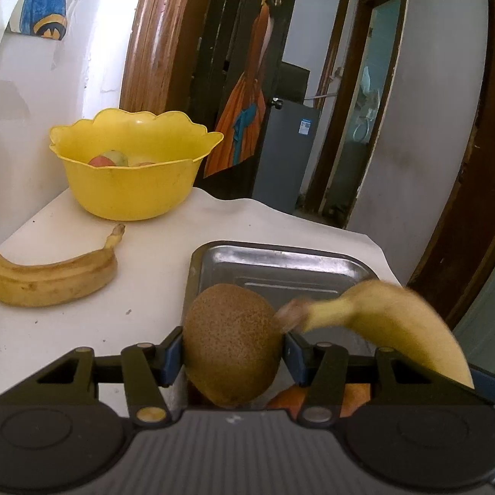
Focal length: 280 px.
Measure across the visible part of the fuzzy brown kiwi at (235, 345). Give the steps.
Real size ≈ 4.4 cm
Edges: (183, 345), (282, 345)
Apparent size = 282 - 183 = 99 px
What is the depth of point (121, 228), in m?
0.273
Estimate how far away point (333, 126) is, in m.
1.953
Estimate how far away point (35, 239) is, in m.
0.249
